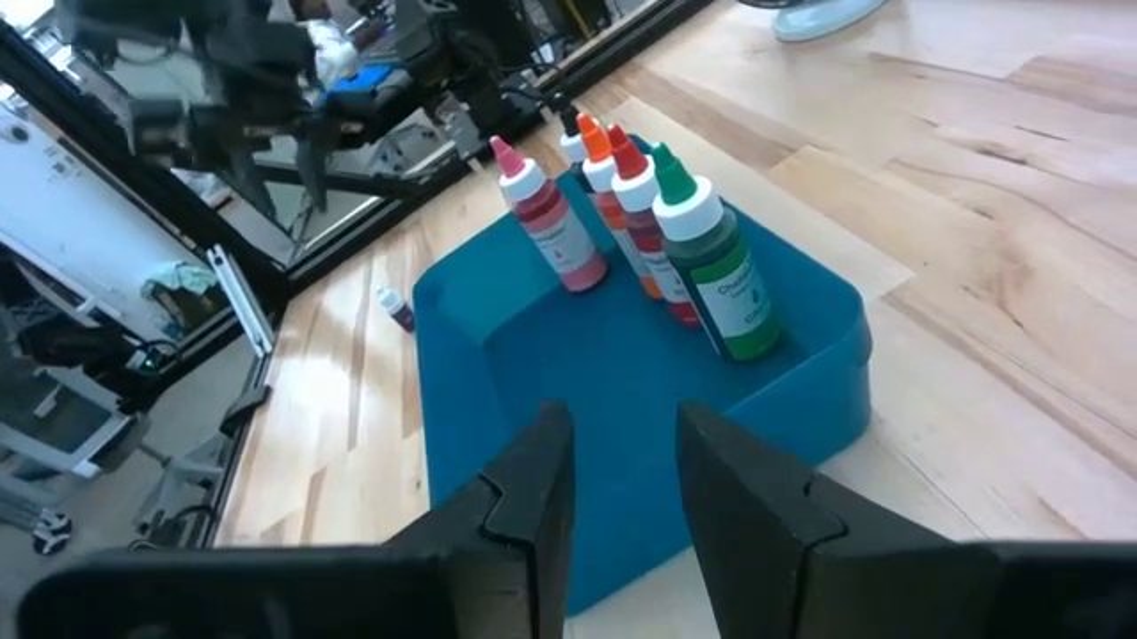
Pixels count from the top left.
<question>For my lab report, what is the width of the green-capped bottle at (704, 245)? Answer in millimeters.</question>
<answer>around 30 millimeters</answer>
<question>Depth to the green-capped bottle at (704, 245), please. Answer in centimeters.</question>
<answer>around 24.3 centimeters</answer>
